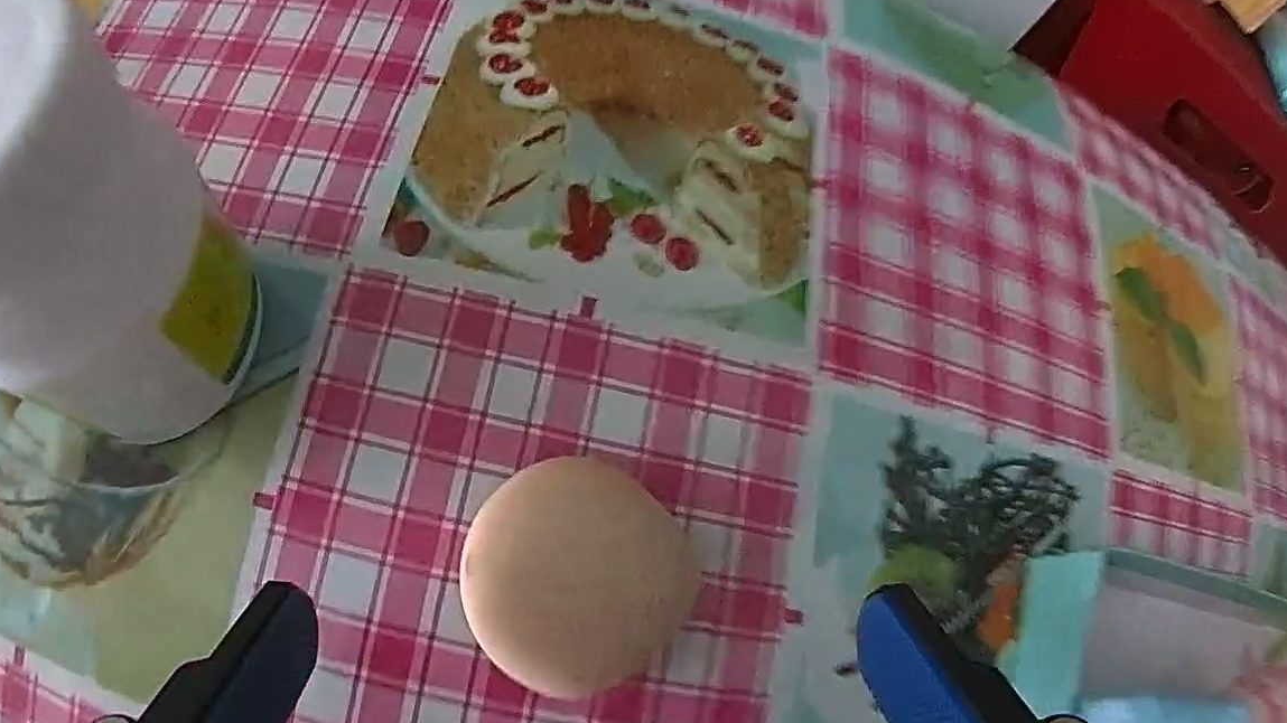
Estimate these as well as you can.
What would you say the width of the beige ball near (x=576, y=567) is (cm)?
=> 4.8 centimeters
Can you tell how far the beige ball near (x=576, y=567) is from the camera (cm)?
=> 13.7 centimeters
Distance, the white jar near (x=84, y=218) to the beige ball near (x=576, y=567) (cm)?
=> 10.9 centimeters
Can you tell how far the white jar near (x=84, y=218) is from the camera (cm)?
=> 7.5 centimeters
